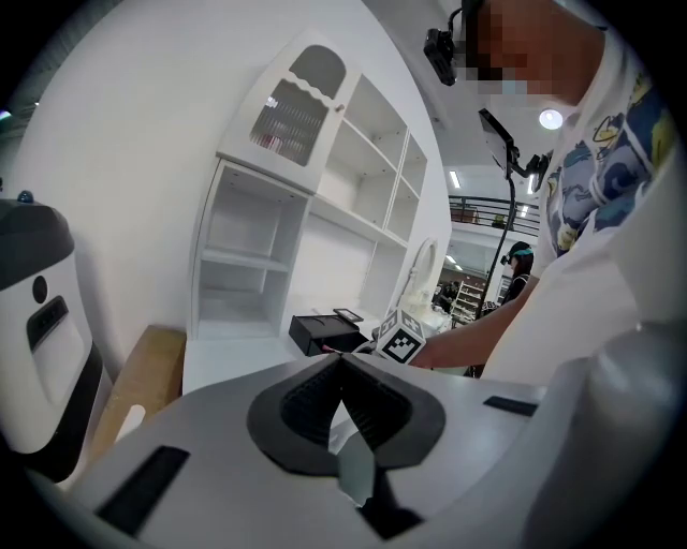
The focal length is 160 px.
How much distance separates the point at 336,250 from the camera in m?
0.904

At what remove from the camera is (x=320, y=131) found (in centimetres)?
40.2

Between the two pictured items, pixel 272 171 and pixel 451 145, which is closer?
pixel 272 171

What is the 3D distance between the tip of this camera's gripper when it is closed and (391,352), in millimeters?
187

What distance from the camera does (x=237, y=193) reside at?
515mm

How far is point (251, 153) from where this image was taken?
0.317 meters

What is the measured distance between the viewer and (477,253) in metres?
3.742

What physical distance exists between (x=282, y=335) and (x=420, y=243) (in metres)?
1.573

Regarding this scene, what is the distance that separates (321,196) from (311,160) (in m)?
0.117

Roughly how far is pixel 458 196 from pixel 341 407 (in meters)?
5.362

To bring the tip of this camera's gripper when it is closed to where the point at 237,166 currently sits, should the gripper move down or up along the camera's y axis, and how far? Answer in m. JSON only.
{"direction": "up", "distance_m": 0.330}

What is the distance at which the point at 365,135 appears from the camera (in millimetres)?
793

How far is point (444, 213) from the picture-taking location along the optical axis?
1924mm

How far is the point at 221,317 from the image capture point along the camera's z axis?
500 mm

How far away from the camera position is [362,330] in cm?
79.8

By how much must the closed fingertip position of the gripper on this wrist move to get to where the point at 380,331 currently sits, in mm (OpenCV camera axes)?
(72, 57, 195)

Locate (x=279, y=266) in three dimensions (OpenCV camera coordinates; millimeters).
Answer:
(-189, -31, 487)

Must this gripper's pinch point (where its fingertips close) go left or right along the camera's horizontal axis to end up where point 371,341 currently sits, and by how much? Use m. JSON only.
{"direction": "right", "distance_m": 0.066}

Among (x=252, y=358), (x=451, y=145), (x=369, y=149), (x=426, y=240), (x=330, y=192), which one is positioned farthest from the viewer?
(x=451, y=145)

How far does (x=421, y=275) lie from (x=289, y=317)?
5.307 feet

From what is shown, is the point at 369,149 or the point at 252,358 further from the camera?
the point at 369,149

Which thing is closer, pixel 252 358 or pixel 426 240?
pixel 252 358

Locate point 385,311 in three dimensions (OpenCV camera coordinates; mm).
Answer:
(295, 229, 1011)

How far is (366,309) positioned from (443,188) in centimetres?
188.4

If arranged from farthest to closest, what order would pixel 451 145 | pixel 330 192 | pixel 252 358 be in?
pixel 451 145
pixel 330 192
pixel 252 358

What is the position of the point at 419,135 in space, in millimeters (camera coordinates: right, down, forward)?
(717, -1282, 1106)

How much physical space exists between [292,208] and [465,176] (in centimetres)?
542.6
